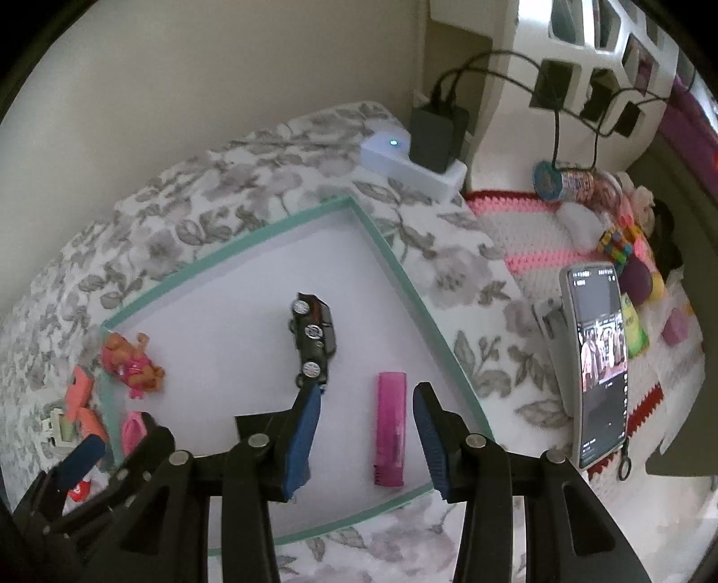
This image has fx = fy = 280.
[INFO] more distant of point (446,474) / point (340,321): Point (340,321).
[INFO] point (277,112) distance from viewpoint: 35.8 centimeters.
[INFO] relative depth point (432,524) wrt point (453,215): -10.3 centimeters.
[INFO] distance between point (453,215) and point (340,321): 15.6 centimeters.
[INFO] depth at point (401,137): 26.6 centimeters.
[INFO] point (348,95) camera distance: 37.0 centimeters.
